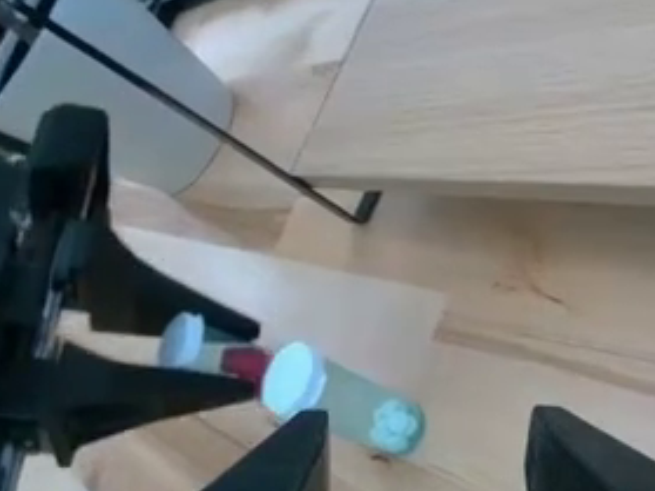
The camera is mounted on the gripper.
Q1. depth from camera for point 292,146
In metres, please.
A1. Around 0.470 metres.

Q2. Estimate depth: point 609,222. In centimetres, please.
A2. Around 26.5 centimetres.

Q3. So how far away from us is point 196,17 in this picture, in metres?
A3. Around 0.730 metres.

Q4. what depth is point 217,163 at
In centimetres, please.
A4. Around 54.3 centimetres.

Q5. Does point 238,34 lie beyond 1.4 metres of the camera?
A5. No.

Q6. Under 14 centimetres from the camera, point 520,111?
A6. No.

